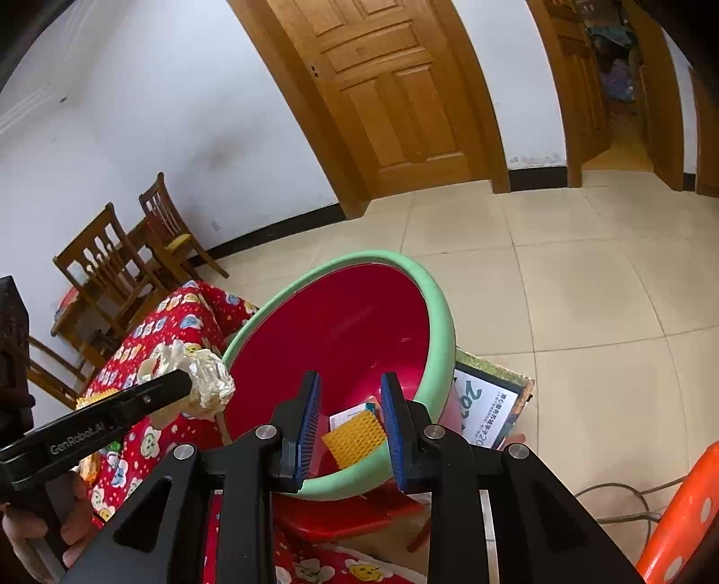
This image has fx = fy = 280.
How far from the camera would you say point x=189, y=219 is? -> Around 200.8 cm.
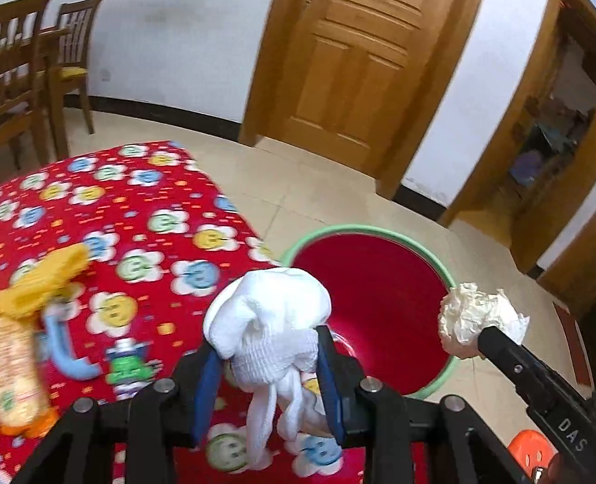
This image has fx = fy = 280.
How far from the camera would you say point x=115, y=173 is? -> Around 27.9 cm.
